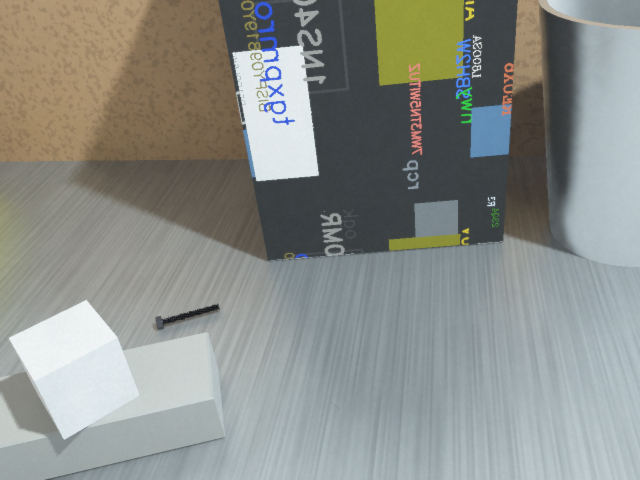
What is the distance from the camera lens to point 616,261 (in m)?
0.25

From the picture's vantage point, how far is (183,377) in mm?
200

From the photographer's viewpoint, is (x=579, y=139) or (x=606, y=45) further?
(x=579, y=139)

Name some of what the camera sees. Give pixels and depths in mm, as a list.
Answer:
- bolt (186, 315): 251 mm

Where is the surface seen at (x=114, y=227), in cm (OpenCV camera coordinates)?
(-10.3, -0.6, 32.0)

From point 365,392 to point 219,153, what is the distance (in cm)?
20.1

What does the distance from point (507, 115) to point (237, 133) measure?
167 millimetres

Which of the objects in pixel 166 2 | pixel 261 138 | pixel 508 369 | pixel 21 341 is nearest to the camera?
pixel 21 341

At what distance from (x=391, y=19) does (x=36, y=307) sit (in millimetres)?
186

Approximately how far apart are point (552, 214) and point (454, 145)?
5.6cm

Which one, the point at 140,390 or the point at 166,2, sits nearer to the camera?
the point at 140,390

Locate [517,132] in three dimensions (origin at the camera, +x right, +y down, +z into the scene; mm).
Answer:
(101, -55, 328)

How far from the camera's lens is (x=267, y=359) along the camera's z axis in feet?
0.75

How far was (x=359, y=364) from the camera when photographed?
223mm

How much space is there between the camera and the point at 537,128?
12.78 inches

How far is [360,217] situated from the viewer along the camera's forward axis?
0.875ft

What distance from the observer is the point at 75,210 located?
0.34 meters

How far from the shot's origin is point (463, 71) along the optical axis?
23.1 centimetres
